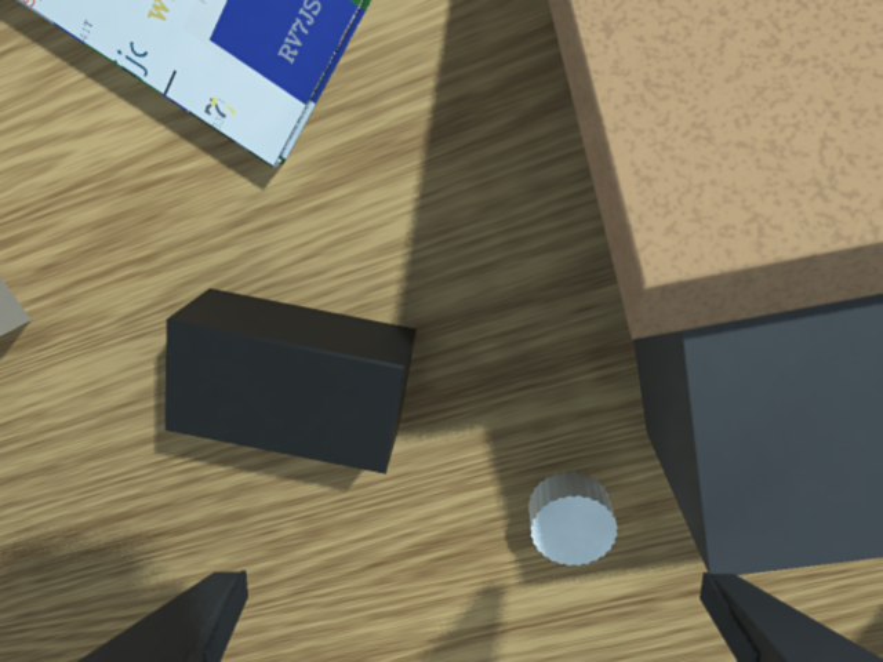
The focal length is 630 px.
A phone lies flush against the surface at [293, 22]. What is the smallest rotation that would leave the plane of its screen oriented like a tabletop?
0 degrees.
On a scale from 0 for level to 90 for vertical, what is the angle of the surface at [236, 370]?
0 degrees.
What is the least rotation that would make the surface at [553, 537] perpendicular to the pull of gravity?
0 degrees.
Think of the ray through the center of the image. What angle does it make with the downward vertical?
22 degrees.
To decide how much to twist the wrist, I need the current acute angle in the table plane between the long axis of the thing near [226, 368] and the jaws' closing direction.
10 degrees.
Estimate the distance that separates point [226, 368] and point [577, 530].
0.14 m.
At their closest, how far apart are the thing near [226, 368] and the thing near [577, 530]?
0.06 m.
